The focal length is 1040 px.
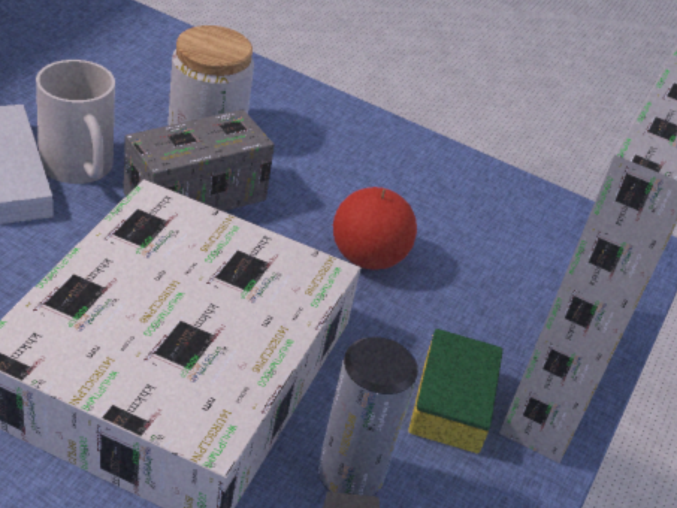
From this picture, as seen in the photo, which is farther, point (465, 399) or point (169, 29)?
point (169, 29)

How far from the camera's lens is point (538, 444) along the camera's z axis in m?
0.859

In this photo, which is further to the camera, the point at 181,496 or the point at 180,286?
the point at 180,286

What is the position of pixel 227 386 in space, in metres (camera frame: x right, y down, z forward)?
(-0.082, 0.098, 0.772)

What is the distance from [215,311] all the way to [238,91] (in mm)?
316

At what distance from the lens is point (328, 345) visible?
88.9 centimetres

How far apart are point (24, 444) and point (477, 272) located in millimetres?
460

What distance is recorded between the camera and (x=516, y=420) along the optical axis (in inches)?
33.68

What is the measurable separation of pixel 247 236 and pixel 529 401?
276 millimetres

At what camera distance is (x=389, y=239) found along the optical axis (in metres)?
0.954

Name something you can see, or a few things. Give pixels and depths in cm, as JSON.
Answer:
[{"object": "box", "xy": [165, 351], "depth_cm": 78.8}]

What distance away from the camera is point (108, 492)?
77.0 cm

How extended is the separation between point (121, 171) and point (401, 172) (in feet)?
0.979

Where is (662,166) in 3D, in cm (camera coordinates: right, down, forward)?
(21.2, -5.7, 67.8)

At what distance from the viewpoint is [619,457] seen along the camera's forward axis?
6.503 ft

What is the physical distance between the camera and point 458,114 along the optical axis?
9.146 ft

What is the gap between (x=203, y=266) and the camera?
86.4 cm
